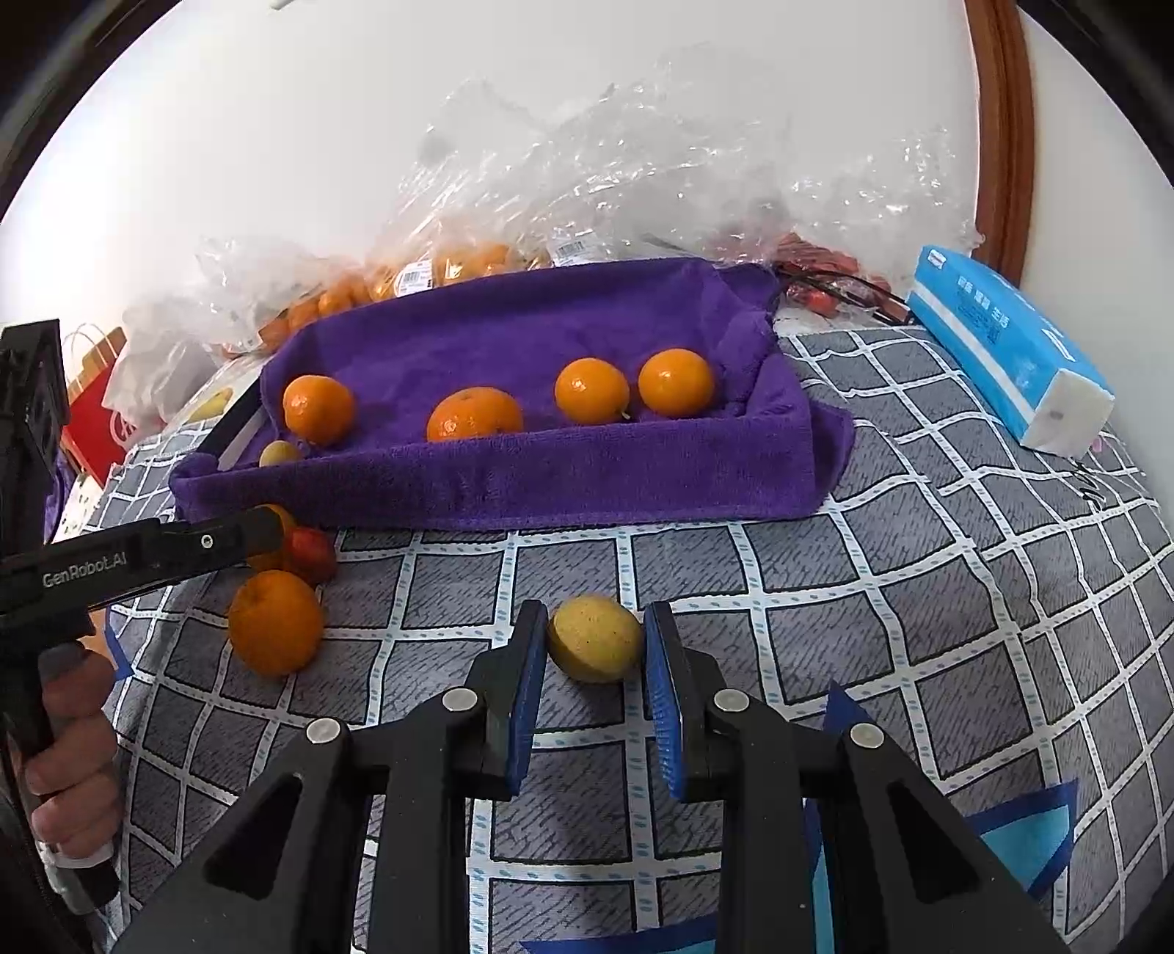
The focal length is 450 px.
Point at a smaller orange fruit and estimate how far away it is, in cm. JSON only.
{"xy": [674, 382], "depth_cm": 18.8}
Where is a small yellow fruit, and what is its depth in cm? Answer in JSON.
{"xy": [596, 641], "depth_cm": 10.7}
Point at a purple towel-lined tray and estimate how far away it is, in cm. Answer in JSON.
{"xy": [768, 452], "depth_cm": 15.0}
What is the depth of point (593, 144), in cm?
29.9
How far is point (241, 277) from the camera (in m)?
0.284
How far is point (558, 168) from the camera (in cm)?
32.3
